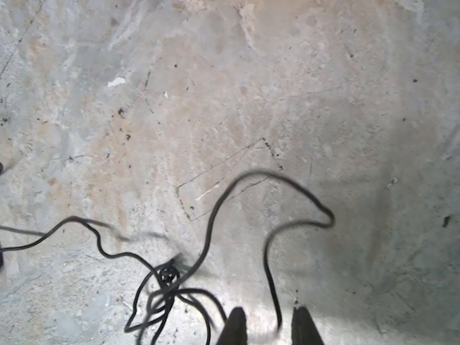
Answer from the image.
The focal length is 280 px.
Query: On which side, left or right, of the fingers is the small knot near (168,274)? Tell me briefly.
Result: The small knot near (168,274)? left.
Query: How much further along its pointing direction must the tool tip go to reach the level of the small knot near (168,274)? Tell me briefly.
Result: 4.6 centimetres forward.
